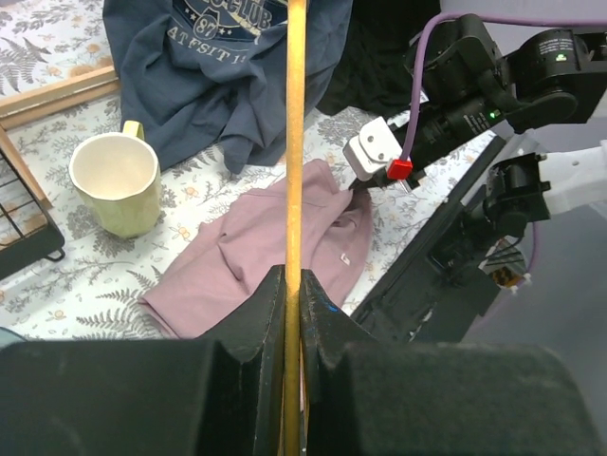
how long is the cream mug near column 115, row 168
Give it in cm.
around 12 centimetres

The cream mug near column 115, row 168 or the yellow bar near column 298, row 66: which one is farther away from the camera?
the cream mug

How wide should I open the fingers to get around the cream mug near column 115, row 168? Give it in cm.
around 8 centimetres

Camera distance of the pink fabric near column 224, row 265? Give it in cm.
around 43 centimetres

